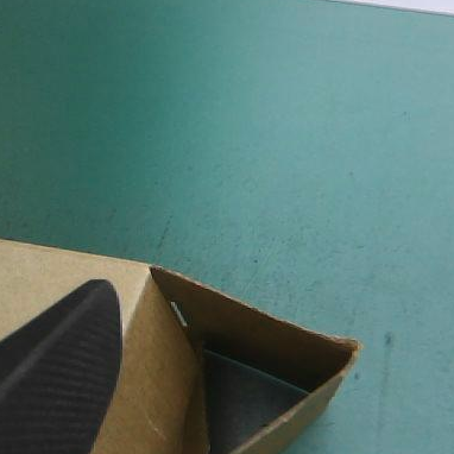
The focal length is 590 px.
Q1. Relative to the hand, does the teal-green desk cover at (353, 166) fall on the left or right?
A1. right

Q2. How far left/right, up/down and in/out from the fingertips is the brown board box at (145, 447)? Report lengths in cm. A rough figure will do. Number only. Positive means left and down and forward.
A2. 8, 17, 13

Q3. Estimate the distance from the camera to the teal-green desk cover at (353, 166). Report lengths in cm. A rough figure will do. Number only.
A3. 53

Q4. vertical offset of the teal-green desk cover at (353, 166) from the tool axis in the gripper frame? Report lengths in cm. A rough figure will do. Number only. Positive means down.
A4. 11

